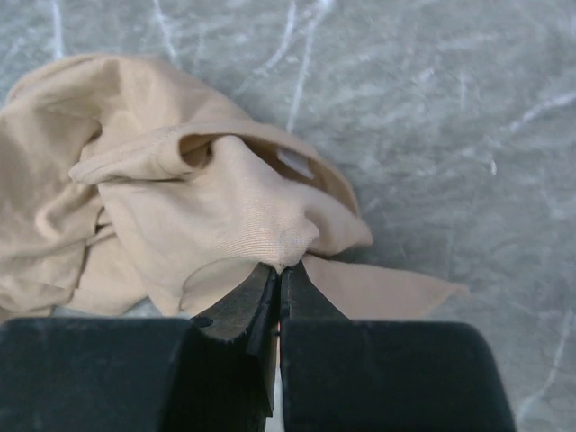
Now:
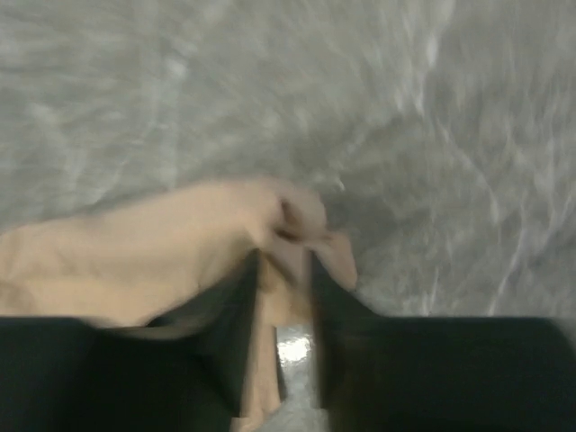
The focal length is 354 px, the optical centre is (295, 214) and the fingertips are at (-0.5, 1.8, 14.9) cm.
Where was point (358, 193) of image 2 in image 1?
[511, 178]
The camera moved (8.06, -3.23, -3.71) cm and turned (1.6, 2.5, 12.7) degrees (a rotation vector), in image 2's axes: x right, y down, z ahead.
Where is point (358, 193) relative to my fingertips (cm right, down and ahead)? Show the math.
Match in image 1: (511, 178)
Lens distortion: small
Without the rotation = (511, 178) rotated by (-1.6, -2.5, -12.7) degrees = (478, 145)
Disparity in x = 478 - 358 = 120 px
Pixels from centre = 478 - 295 = 183 px
Depth = (focal length * move right - pixels from centre * move ahead) / disparity = (354 * 8.06 - 183 * (-3.71)) / 120 = (2853.24 - (-678.93)) / 120 = 3532.17 / 120 = 29.4 cm
Right of the camera = (x - centre x) * depth / focal length = (358 - 295) * 29.4 / 354 = 5.2 cm
Down from the camera = (y - centre y) * depth / focal length = (193 - 214) * 29.4 / 354 = -1.7 cm
Offset = (right, down, depth) - fingertips = (5.2, -1.7, 29.4) - (-0.5, 1.8, 14.9) = (5.7, -3.5, 14.5) cm
If I closed now, would that point be between the fingertips? no
